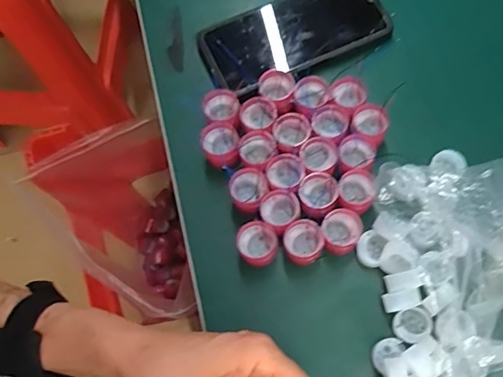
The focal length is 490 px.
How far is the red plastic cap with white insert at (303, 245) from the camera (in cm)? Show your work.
Endpoints: (303, 218), (303, 266)
Real size ≈ 3.7 cm
Size in the image = 266 - 218 = 48 px
Depth = focal length × real size / size in the image = 490 × 3.7 / 48 = 37.8 cm
